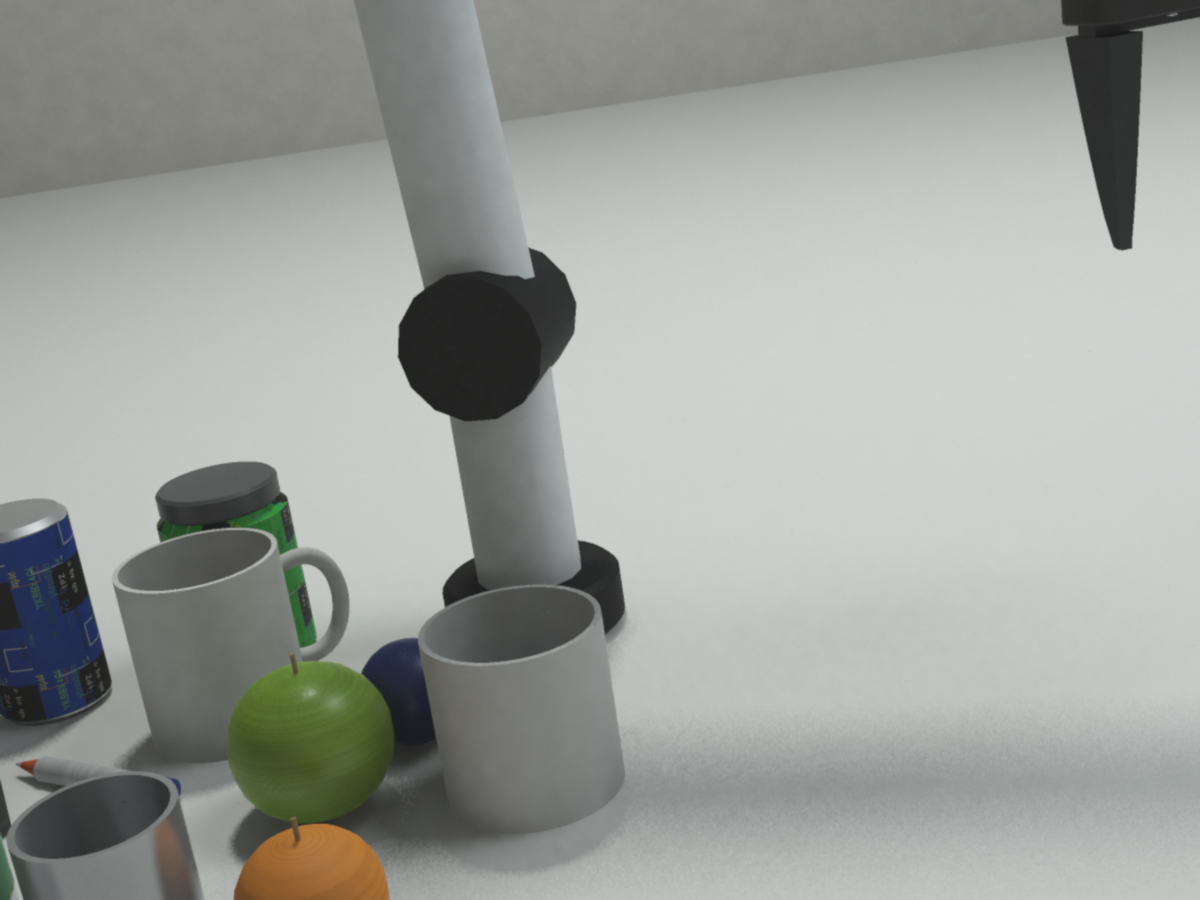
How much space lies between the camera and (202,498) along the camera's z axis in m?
0.903

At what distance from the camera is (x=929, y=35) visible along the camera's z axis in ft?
12.614

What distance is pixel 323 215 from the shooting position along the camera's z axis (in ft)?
8.894

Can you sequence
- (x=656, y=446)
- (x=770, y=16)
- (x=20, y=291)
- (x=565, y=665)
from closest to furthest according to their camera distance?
(x=565, y=665)
(x=656, y=446)
(x=20, y=291)
(x=770, y=16)

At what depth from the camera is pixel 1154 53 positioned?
3.288 metres

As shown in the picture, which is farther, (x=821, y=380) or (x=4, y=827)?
(x=821, y=380)

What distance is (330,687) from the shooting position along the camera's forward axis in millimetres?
748

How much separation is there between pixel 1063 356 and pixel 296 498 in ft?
2.164

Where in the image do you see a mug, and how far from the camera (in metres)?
(213, 629), 0.822 metres

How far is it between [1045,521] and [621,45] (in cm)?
295.5

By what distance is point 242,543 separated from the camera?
35.17 inches

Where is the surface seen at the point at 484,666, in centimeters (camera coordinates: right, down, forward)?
(-5.3, 9.9, 70.7)

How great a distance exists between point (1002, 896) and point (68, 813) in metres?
0.392

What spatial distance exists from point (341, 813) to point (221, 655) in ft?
0.409

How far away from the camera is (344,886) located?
62.8 cm

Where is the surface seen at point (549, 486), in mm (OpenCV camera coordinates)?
(-30, 21, 906)

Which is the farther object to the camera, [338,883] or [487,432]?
[487,432]

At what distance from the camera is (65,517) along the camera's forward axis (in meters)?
0.908
